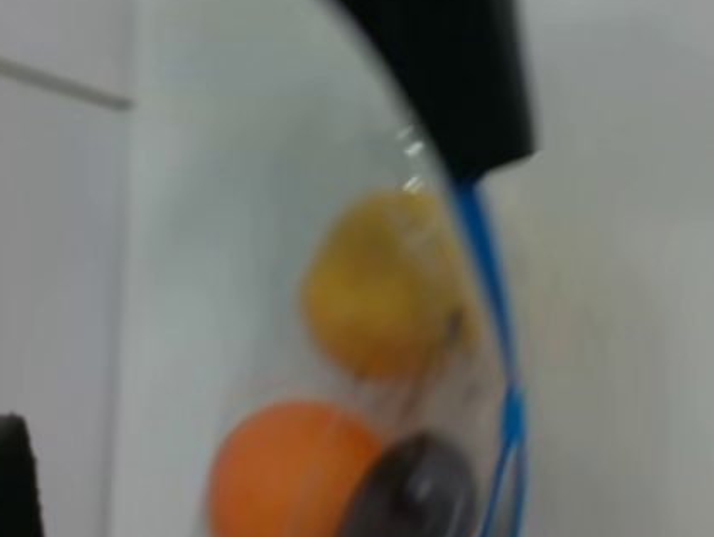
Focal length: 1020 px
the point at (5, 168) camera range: 47.4 centimeters
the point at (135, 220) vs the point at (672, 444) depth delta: 17.9 centimeters
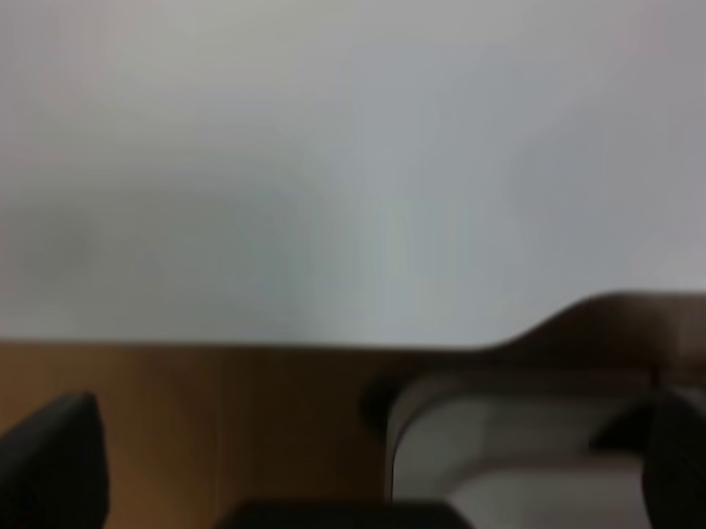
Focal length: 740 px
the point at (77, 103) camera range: 21.2 centimeters
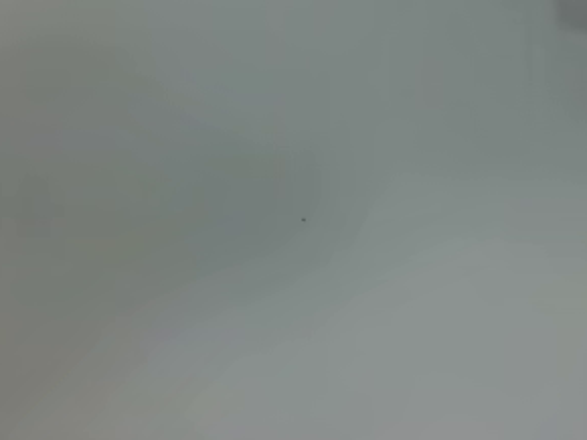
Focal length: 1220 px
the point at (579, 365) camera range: 31.9 centimeters
